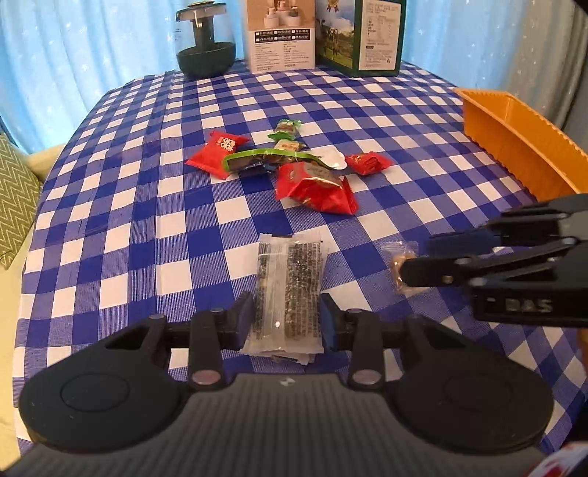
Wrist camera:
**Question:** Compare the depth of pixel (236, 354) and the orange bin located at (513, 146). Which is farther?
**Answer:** orange bin located at (513, 146)

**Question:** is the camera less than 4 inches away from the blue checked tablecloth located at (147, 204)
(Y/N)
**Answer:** N

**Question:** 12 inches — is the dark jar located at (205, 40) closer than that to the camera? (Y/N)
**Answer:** N

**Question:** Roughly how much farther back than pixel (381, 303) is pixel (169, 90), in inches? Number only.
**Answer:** 10.6

